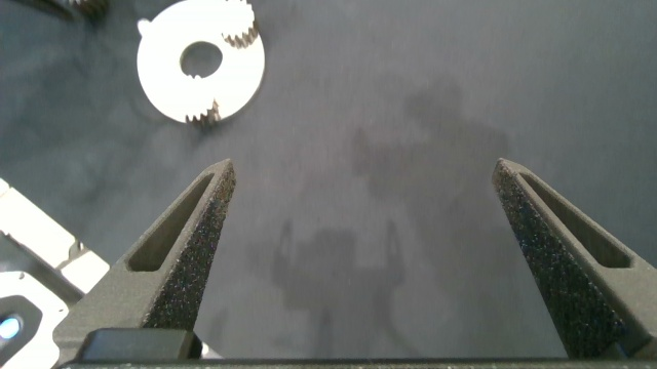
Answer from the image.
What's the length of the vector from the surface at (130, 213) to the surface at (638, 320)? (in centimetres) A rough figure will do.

The surface at (130, 213) and the surface at (638, 320) are 40 cm apart.

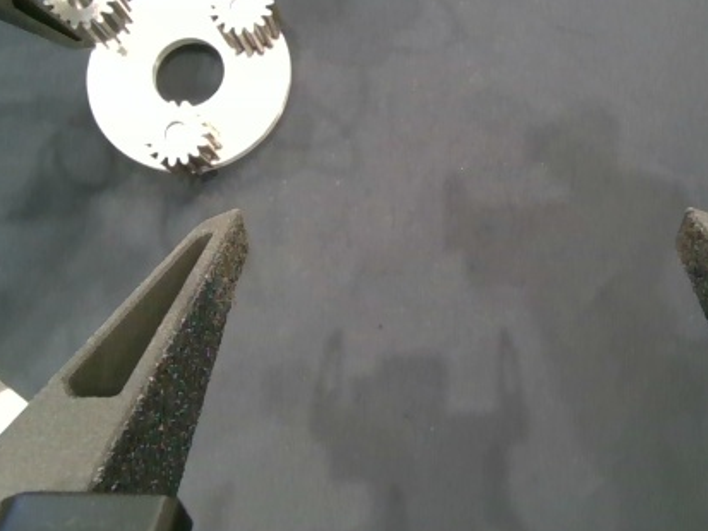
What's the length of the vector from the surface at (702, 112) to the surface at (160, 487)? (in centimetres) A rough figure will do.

The surface at (702, 112) and the surface at (160, 487) are 40 cm apart.

